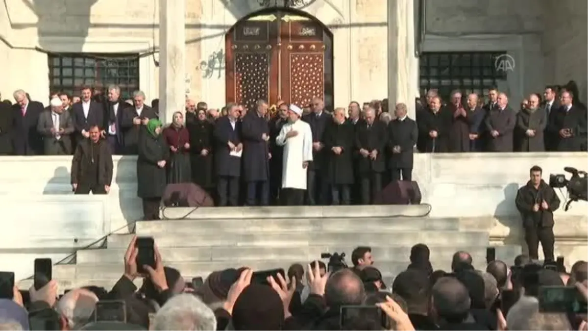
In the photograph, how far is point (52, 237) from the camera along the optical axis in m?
14.7

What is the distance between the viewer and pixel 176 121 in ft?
51.3

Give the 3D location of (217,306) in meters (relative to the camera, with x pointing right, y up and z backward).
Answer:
(-0.41, -0.76, -5.79)

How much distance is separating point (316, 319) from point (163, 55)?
1211cm

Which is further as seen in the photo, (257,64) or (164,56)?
(257,64)

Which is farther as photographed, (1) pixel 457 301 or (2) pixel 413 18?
(2) pixel 413 18

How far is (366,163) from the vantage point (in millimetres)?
15602

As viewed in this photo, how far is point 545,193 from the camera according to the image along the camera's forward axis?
14906 millimetres

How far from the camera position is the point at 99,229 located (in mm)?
14750

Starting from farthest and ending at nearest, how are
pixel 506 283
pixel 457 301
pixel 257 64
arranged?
pixel 257 64, pixel 506 283, pixel 457 301

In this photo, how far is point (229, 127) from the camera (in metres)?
15.6

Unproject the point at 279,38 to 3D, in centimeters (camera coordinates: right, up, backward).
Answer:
(-28, 247, -2112)

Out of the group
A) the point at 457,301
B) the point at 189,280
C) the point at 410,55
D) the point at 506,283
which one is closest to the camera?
the point at 457,301

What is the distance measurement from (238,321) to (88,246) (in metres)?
10.0

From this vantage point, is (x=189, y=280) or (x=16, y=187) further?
(x=16, y=187)

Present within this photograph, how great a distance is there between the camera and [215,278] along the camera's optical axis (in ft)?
21.1

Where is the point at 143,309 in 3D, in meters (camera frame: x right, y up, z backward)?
(-0.75, -0.72, -5.41)

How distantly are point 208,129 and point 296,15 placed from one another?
6038 mm

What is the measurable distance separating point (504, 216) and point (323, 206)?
274 cm

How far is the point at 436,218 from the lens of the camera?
14578 millimetres

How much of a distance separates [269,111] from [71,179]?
3.79 meters

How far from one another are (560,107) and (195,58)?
742 centimetres

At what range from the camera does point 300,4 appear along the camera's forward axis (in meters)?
21.1
